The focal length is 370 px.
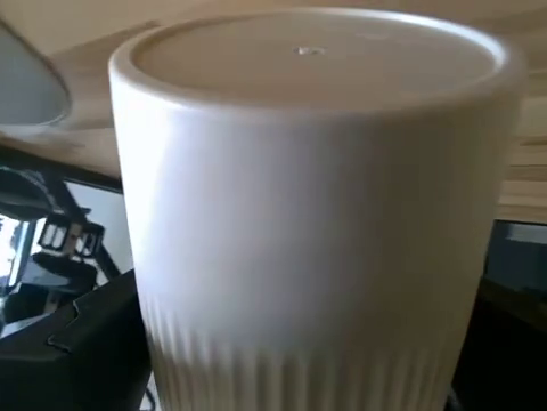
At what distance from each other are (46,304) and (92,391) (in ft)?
1.099

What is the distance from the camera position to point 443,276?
0.058 metres

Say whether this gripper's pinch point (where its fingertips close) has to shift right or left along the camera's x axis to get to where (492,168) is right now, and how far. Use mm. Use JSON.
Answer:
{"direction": "right", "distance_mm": 25}

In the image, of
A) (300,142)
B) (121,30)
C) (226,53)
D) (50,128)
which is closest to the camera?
(300,142)

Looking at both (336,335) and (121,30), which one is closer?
(336,335)

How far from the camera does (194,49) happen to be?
6.6 cm

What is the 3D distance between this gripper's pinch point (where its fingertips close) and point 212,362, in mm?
51

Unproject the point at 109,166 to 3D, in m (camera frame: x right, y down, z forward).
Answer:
(-0.223, -0.054, 0.495)

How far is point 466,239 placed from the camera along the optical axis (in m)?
0.058

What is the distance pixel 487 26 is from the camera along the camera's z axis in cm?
9.2

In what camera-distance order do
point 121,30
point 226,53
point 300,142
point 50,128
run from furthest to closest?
point 50,128 > point 121,30 > point 226,53 > point 300,142

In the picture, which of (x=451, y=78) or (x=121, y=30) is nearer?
(x=451, y=78)

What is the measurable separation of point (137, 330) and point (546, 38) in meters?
0.118

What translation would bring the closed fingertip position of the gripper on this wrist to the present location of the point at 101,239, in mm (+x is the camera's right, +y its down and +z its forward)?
(-190, 17, 278)

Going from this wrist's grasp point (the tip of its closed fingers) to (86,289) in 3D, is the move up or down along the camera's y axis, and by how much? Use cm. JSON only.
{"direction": "down", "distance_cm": 6.1}

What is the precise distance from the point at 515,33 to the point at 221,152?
0.289 feet

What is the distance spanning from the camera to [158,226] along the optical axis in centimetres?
5.7

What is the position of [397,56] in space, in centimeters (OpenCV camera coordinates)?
(2.0, -2.4, 6.0)

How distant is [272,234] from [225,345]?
0.023 m

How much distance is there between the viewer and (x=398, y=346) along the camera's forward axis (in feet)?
0.200

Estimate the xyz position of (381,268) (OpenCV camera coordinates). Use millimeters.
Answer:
(15, 9, 53)

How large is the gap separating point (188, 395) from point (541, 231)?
0.430m

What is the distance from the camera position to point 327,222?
1.92 inches

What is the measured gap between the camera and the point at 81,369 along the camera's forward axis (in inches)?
2.35

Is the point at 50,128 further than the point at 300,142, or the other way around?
the point at 50,128

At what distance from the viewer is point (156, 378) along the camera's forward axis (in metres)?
0.076

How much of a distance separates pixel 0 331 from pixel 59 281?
4.28 inches
